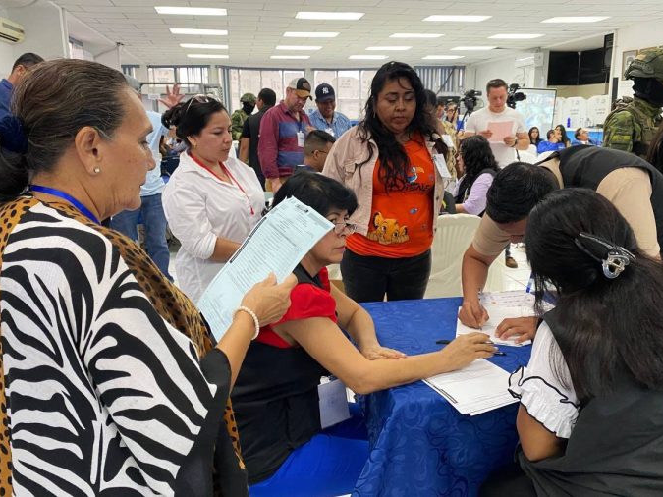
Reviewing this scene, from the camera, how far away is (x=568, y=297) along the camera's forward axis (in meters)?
0.96

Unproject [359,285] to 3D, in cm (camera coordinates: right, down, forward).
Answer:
(12, 15, 211)

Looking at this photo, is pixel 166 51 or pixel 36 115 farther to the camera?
pixel 166 51

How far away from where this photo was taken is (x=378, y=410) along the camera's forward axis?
3.90ft

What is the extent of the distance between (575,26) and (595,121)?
6.30ft

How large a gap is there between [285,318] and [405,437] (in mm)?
362

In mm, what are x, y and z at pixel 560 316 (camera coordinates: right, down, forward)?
(414, 124, 943)

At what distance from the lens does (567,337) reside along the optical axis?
92cm

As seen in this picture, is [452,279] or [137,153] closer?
[137,153]

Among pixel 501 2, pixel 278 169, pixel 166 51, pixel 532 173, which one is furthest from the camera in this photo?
pixel 166 51

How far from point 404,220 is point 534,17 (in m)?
8.24

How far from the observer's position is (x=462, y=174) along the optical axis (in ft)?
14.2

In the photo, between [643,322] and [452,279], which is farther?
[452,279]

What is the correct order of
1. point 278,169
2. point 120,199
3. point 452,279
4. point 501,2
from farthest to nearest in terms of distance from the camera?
point 501,2, point 278,169, point 452,279, point 120,199

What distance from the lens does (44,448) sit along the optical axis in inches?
26.9

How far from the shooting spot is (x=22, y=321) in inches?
25.9

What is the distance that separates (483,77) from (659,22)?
6.65 m

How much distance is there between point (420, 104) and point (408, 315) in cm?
98

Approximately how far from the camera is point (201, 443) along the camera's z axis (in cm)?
70

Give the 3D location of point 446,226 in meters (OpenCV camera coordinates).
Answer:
(0.60, -0.12, 2.72)

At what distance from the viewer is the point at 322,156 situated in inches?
130

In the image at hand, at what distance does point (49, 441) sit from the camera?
0.68 metres

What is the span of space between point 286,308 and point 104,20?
30.8 ft
